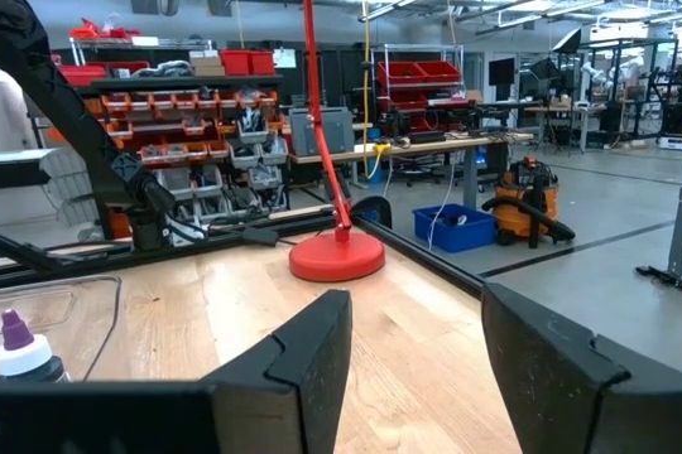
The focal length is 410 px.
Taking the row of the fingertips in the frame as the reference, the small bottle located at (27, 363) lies below it.
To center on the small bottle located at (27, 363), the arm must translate left.
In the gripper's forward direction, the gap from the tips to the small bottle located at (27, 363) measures 0.116 m.
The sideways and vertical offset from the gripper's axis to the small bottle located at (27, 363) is 0.239 m to the left and 0.117 m down.
